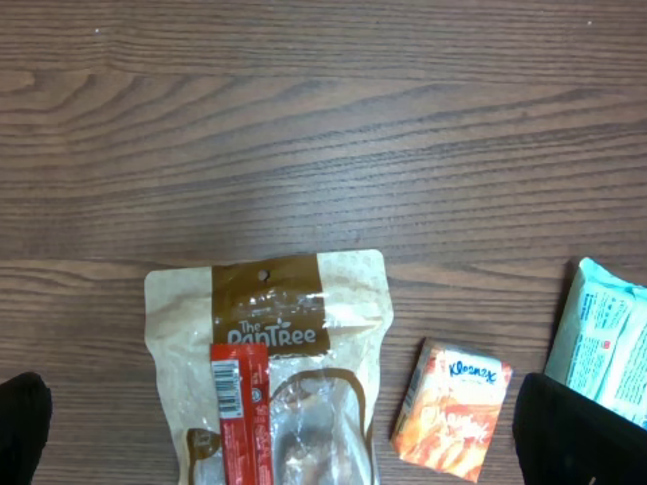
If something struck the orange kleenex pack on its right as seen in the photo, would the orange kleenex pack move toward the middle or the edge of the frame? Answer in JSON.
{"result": "the middle"}

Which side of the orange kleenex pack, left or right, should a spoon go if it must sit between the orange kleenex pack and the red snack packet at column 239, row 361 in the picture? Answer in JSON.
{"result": "left"}

